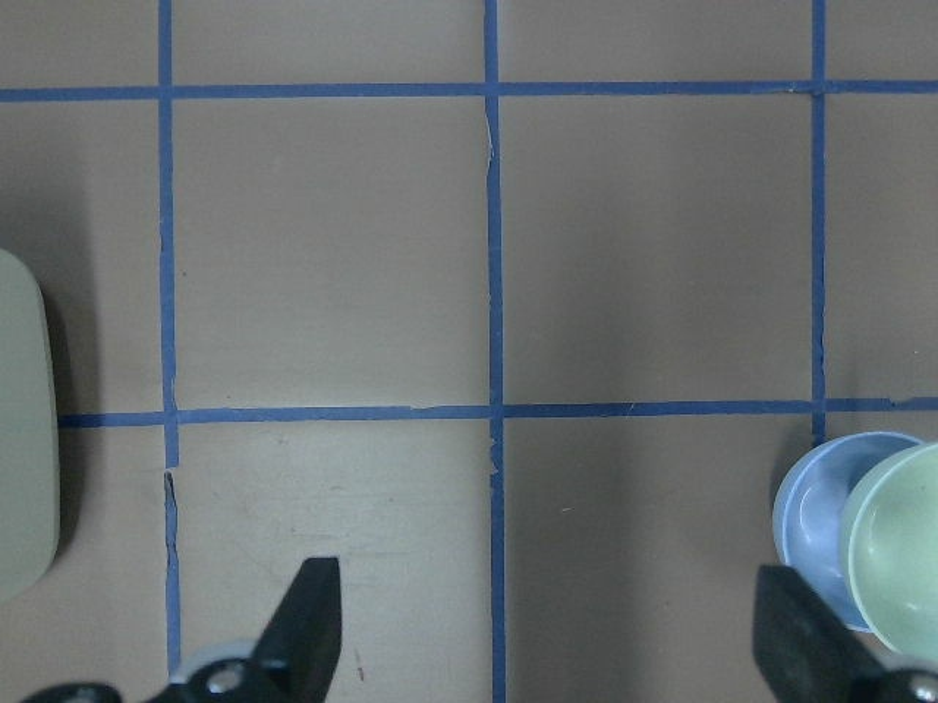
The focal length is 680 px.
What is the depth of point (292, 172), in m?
0.504
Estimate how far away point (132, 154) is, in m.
0.504
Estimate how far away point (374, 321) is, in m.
0.507
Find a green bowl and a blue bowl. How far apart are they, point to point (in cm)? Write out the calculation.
Green bowl: pixel (890, 511), depth ≈ 47.7 cm
Blue bowl: pixel (812, 494), depth ≈ 49.3 cm
Offset across the image ≈ 4.8 cm
Depth offset = 49.3 - 47.7 = 1.6 cm
Straight-line distance = sqrt(offset across the image^2 + depth offset^2) = sqrt(4.8^2 + 1.6^2) = 5.1 cm
